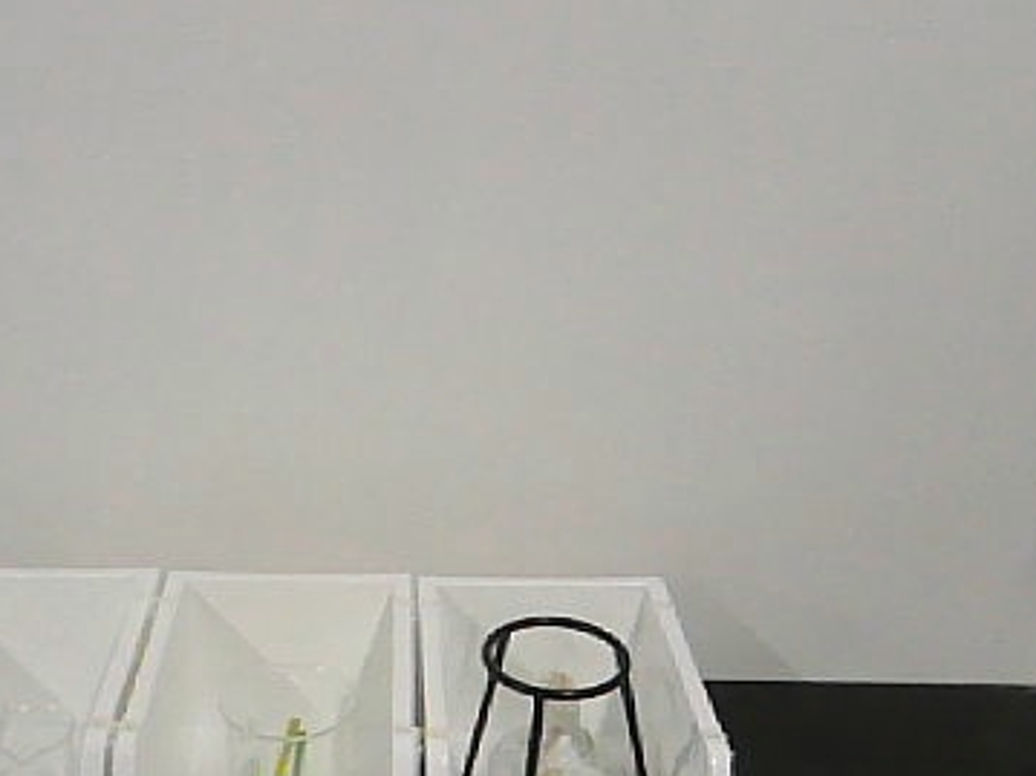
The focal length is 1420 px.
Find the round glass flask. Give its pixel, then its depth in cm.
(578, 742), 80.8 cm
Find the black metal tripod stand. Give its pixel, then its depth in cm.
(578, 621), 88.2 cm
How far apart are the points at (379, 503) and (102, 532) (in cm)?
18.6
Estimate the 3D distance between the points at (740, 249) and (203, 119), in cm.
33.2
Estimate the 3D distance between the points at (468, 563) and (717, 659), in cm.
18.8
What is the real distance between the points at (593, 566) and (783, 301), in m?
0.210
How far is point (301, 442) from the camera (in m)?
0.922
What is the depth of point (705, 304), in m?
0.878
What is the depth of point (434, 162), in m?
0.845
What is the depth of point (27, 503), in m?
0.938
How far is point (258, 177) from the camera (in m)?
0.854
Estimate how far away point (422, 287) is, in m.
0.880
